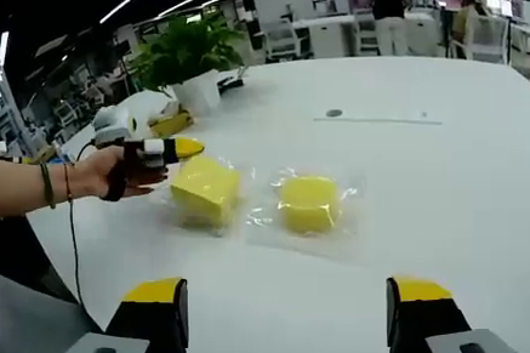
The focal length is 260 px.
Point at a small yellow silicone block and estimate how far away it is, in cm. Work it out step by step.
Position in the image: (307, 197)
Opposite edges: (279, 206), (338, 202)
Size in the image = sqrt((338 - 279)^2 + (206 - 202)^2) = 59 px
Physical size ≈ 7.5 cm
Distance = focal length * physical size / size in the image = 260 * 7.5 / 59 = 33.1 cm
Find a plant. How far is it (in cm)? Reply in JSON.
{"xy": [192, 49], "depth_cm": 65.6}
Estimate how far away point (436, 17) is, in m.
2.460
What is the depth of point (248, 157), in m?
0.511
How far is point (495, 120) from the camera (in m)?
0.427
